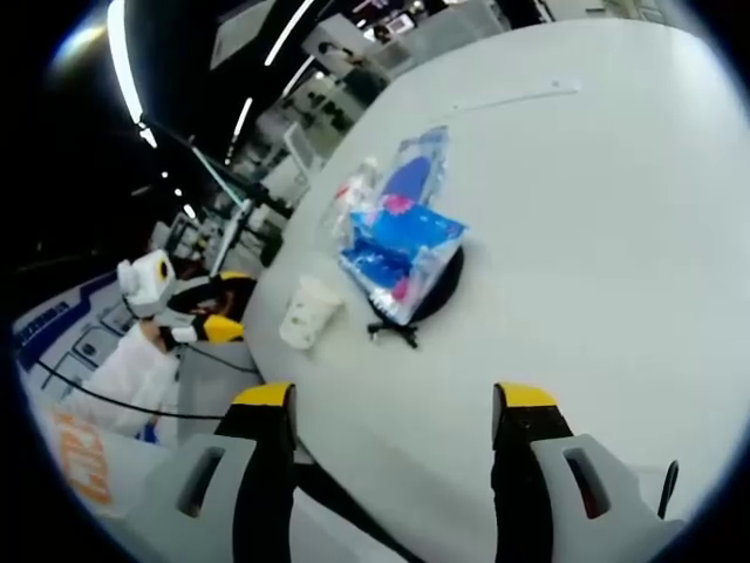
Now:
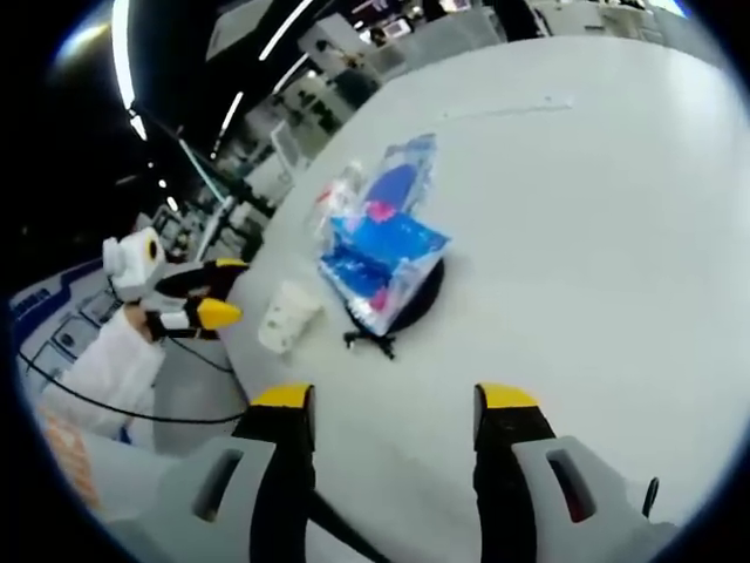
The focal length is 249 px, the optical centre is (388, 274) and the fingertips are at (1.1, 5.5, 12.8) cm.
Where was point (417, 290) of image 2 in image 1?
[438, 278]
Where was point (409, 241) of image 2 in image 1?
[427, 229]
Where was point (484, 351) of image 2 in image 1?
[504, 338]
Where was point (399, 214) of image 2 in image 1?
[416, 205]
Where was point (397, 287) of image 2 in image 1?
[418, 277]
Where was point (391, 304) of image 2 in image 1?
[413, 293]
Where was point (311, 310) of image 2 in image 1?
[333, 304]
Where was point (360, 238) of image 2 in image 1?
[379, 231]
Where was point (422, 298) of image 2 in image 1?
[443, 287]
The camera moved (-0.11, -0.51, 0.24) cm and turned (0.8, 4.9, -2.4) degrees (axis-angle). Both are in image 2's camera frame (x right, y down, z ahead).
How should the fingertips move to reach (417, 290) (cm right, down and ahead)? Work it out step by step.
Match in image 1: (438, 278)
Lens distortion: small
With the camera's turn undone = (438, 278) rotated by (-0.8, -4.9, 2.4) degrees = (416, 283)
Shift in y = 283 - 290 = -7 px, too small to triangulate
Estimated depth ~ 21.0 cm
Right of the camera = (x - centre x) * depth / focal length = (417 - 388) * 21.0 / 249 = 2.4 cm
Down from the camera = (y - centre y) * depth / focal length = (290 - 274) * 21.0 / 249 = 1.3 cm
From the fingertips = (right, down, depth) - fingertips = (2.4, 1.3, 21.0) - (1.1, 5.5, 12.8) = (1.3, -4.2, 8.2) cm
Would the fingertips close on that exact spot? no
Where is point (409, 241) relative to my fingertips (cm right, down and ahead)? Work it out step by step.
Match in image 1: (427, 229)
Lens distortion: small
With the camera's turn undone = (427, 229) rotated by (-0.8, -4.9, 2.4) degrees = (407, 234)
Shift in y = 234 - 241 = -7 px, too small to triangulate
Estimated depth ~ 22.6 cm
Right of the camera = (x - centre x) * depth / focal length = (409 - 388) * 22.6 / 249 = 1.9 cm
Down from the camera = (y - centre y) * depth / focal length = (241 - 274) * 22.6 / 249 = -3.0 cm
From the fingertips = (right, down, depth) - fingertips = (1.9, -3.0, 22.6) - (1.1, 5.5, 12.8) = (0.8, -8.5, 9.8) cm
Would the fingertips close on that exact spot? no
